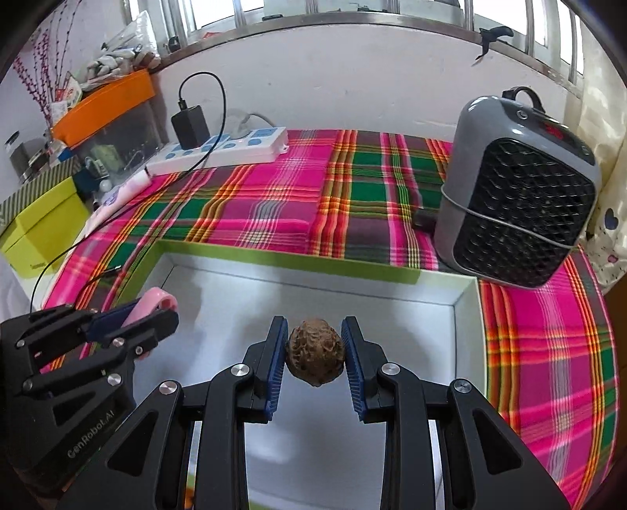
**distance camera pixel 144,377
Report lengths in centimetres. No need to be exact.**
13 centimetres

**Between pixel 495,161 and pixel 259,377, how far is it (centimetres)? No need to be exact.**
15 centimetres

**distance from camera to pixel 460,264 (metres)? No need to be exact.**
0.15 metres

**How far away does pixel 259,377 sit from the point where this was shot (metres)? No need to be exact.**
0.07 metres

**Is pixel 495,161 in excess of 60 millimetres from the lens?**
Yep

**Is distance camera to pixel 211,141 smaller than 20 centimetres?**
Nope

